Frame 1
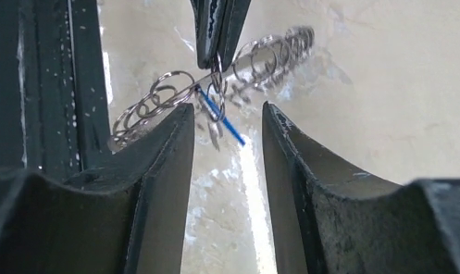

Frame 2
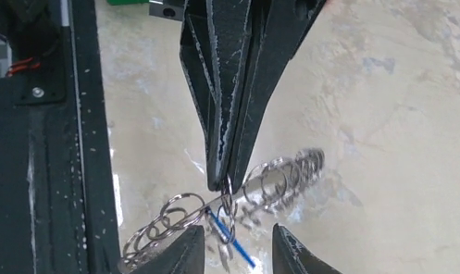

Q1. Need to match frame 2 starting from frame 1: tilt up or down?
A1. up

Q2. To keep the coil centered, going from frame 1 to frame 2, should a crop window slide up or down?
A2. down

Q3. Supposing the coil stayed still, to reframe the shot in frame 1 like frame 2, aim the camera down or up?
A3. up

